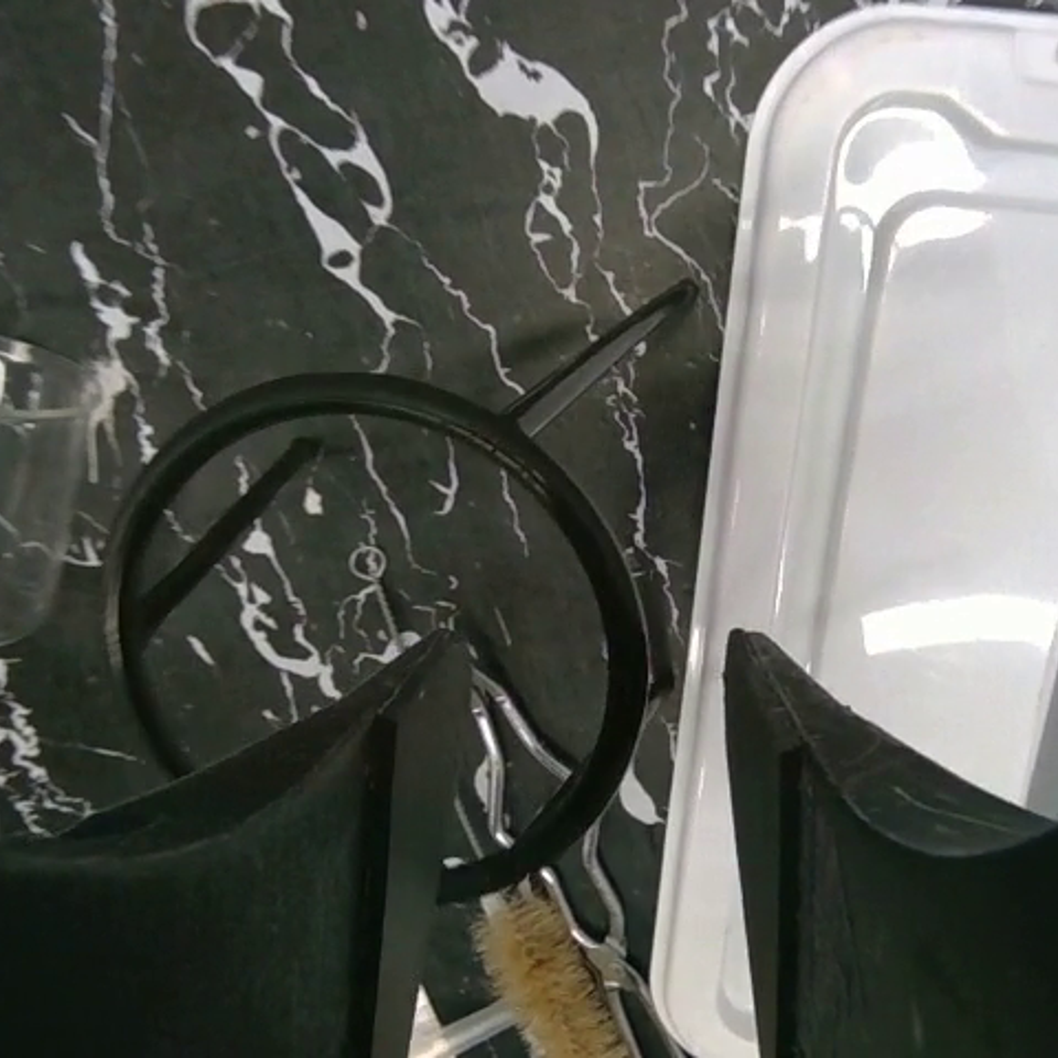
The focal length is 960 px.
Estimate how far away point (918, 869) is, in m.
0.052
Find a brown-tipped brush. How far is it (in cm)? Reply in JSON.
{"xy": [532, 957], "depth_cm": 27.7}
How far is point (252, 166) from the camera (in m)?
0.243
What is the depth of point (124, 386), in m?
0.261
